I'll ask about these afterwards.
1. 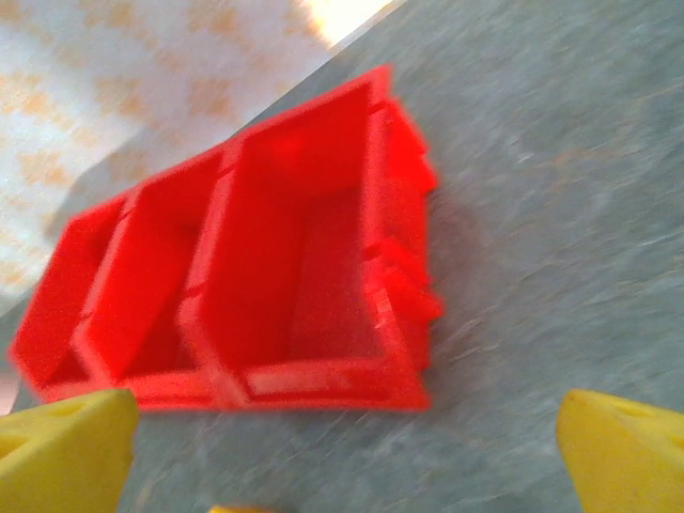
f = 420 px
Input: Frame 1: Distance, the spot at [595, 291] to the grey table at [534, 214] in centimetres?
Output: 5.4 centimeters.
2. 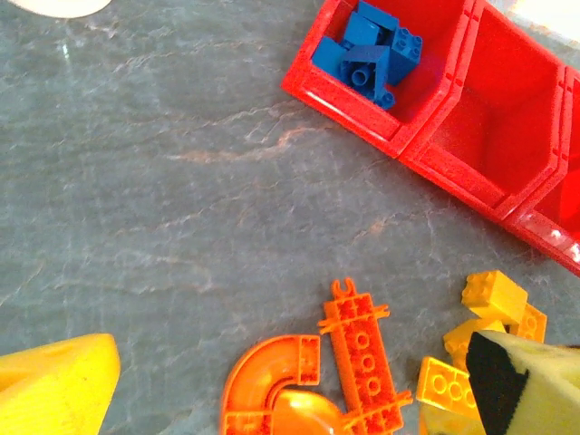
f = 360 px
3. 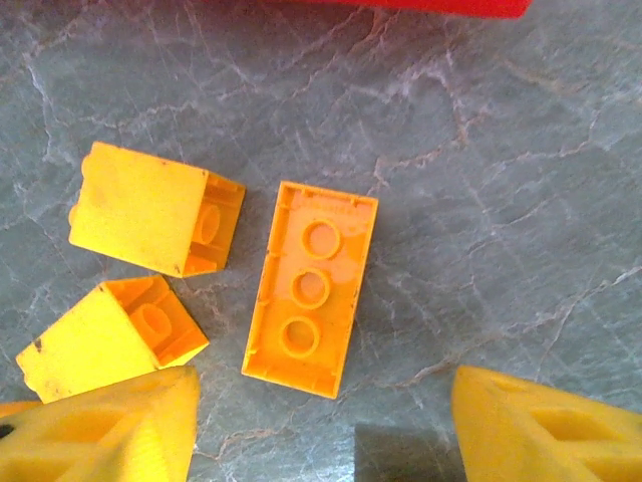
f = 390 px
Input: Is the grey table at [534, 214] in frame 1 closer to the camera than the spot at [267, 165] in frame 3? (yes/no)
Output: No.
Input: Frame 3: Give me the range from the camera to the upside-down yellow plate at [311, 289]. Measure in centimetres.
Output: 12.5 centimeters.
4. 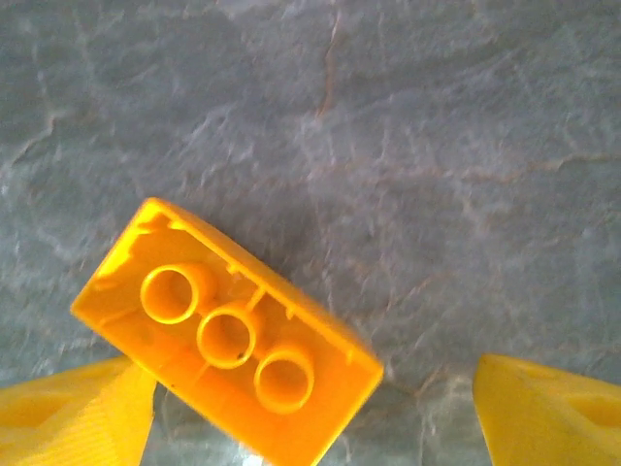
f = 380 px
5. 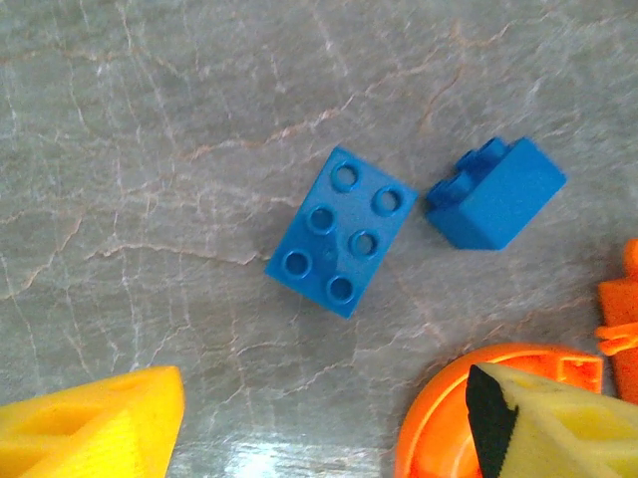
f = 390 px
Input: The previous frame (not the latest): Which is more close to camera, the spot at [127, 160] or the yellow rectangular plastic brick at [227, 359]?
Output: The yellow rectangular plastic brick at [227, 359].
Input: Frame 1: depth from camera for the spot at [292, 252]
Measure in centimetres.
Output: 30.7 centimeters.
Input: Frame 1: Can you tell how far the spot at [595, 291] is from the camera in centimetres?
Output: 19.8 centimeters.
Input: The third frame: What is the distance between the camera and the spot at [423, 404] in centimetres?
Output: 13.1 centimeters.
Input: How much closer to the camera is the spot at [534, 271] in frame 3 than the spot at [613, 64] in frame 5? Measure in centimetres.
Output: 2.8 centimeters.
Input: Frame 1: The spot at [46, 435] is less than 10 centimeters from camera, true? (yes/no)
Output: Yes.
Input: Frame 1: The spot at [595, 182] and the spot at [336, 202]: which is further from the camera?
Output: The spot at [336, 202].
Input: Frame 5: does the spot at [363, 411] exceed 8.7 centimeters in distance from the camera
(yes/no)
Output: Yes.
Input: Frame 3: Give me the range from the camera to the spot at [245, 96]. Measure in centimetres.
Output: 14.3 centimeters.
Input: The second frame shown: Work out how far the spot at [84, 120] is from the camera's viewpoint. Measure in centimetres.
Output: 25.8 centimeters.
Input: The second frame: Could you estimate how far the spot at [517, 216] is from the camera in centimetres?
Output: 32.8 centimeters.
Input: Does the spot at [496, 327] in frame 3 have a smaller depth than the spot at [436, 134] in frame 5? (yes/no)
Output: Yes.
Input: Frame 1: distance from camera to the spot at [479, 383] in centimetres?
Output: 20.8 centimeters.
